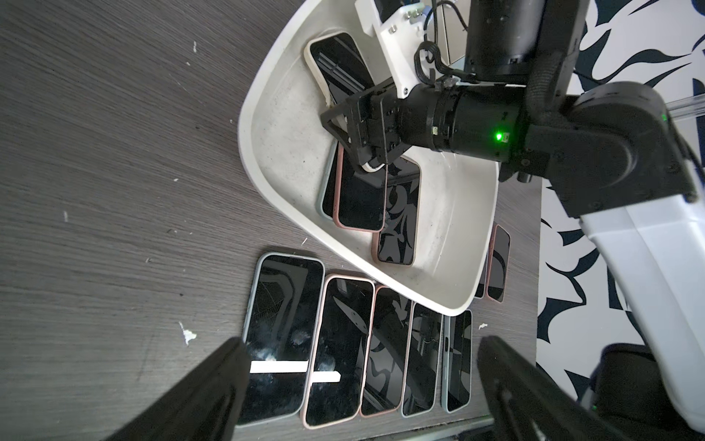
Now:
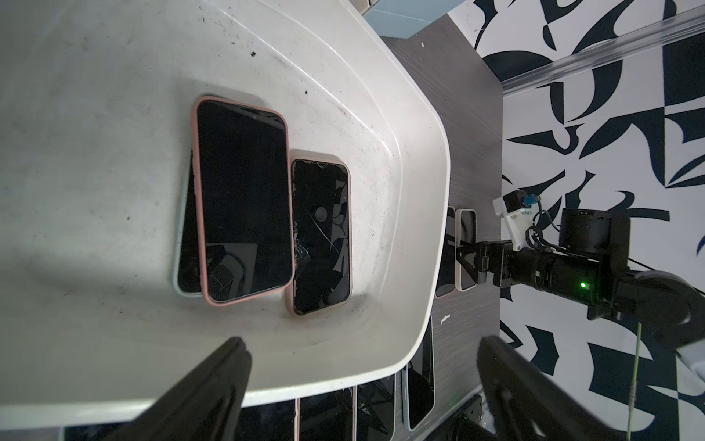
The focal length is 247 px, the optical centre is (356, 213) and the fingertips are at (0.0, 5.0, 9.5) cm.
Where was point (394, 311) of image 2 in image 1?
[445, 281]
